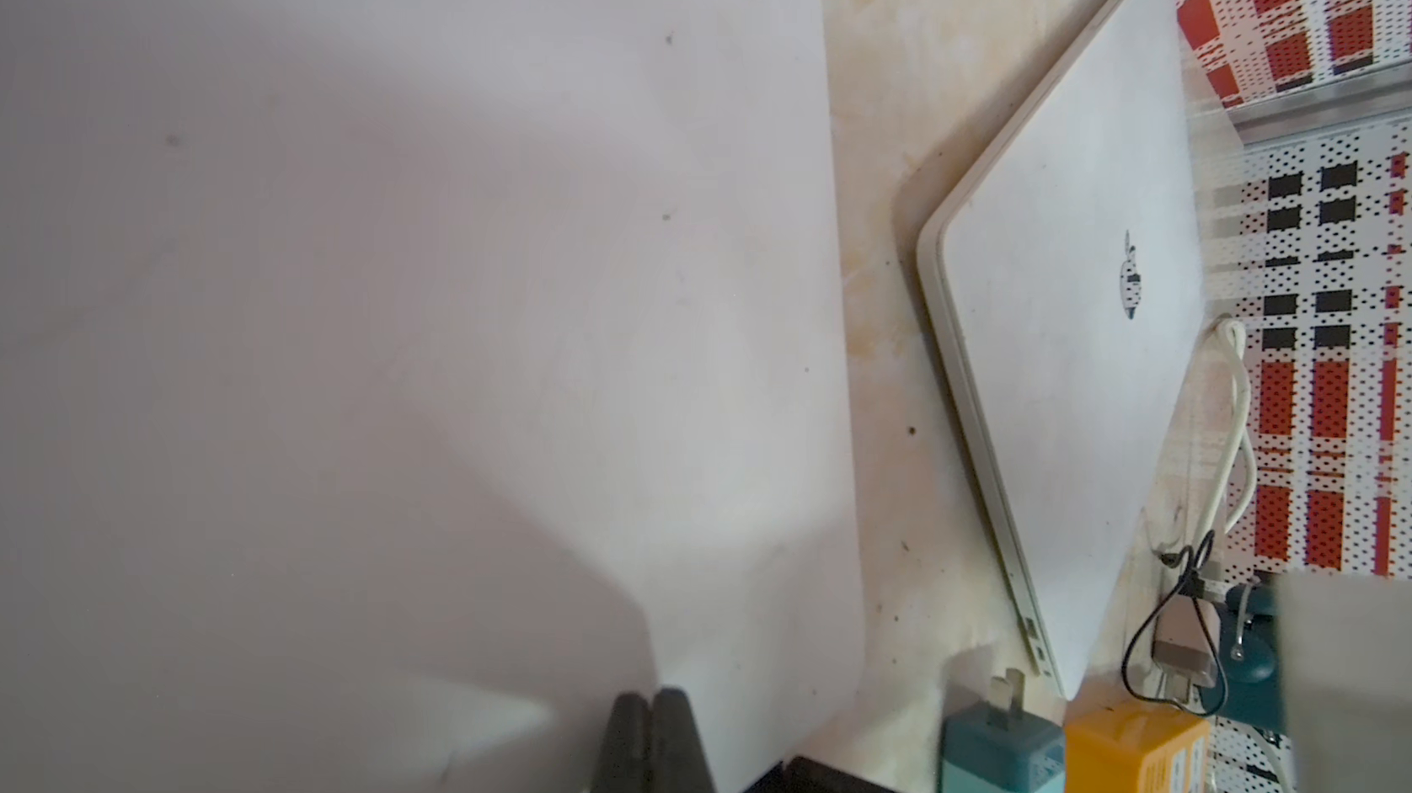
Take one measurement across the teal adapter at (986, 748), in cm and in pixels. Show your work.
Real size: about 4.2 cm
Edge pixels: (940, 746), (1065, 754)
Size in the image = sqrt((1065 - 940)^2 + (754 - 746)^2) = 125 px
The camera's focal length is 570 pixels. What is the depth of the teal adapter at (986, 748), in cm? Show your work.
Depth = focal length * real size / size in the image = 570 * 4.2 / 125 = 19.2 cm
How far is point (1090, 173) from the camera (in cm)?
23.4
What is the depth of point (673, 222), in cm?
10.1
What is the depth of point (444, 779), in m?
0.080
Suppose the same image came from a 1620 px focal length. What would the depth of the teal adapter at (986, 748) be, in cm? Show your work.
Depth = focal length * real size / size in the image = 1620 * 4.2 / 125 = 54.4 cm
